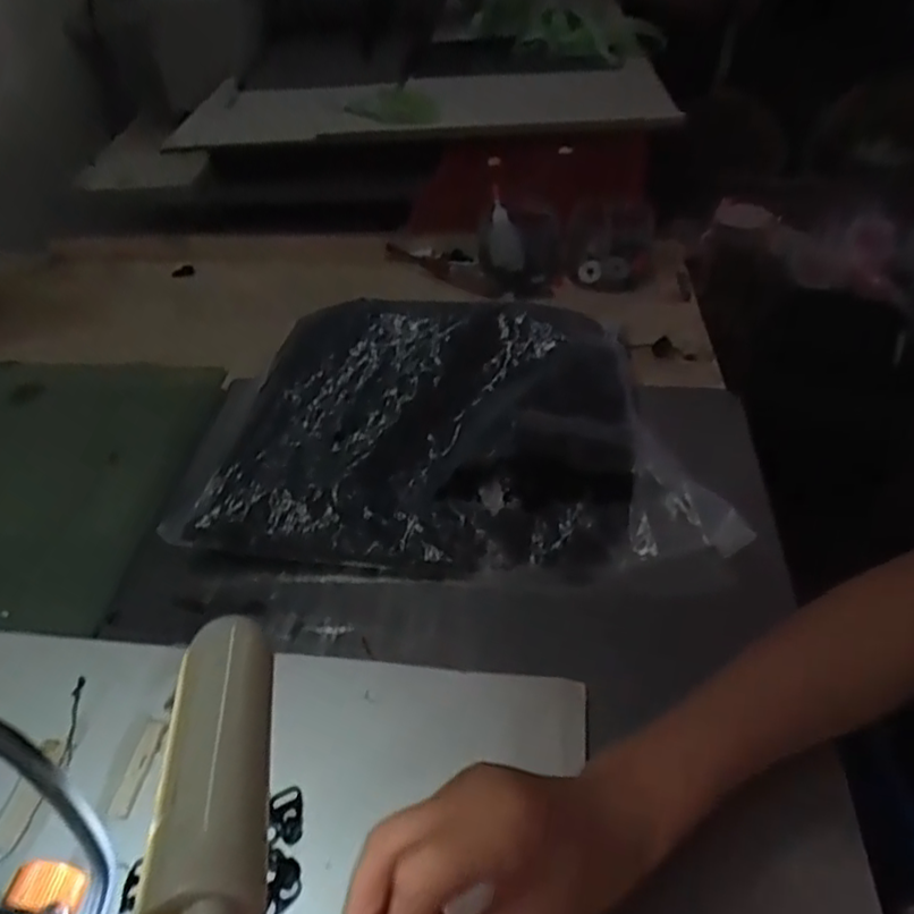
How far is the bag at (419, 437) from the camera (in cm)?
51.8
